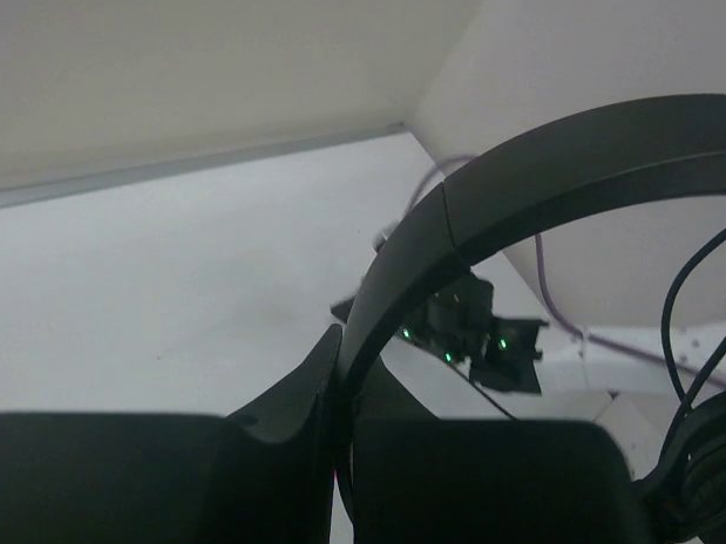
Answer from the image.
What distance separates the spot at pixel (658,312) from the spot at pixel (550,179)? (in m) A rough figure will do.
Best guess: 0.87 meters.

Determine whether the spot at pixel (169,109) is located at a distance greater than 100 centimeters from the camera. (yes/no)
No.

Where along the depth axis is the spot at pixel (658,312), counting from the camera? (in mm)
Estimated at 782 millimeters.

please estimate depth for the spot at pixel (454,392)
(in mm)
Depth: 727 millimeters.

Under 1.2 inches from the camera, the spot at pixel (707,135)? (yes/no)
No.

